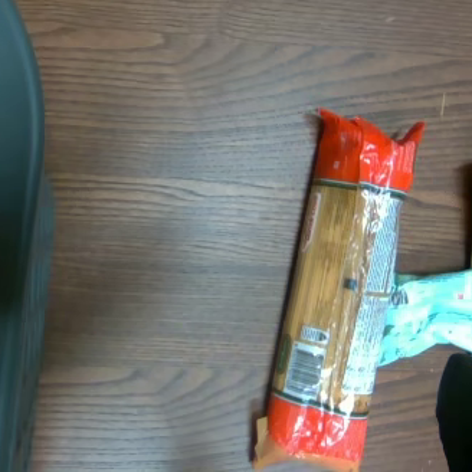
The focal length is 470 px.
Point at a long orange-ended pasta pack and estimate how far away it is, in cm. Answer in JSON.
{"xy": [312, 428], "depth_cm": 37.7}
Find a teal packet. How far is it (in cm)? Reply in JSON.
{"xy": [456, 307], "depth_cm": 38.6}
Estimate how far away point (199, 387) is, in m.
0.40
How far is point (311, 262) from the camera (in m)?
0.39
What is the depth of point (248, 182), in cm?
40.5
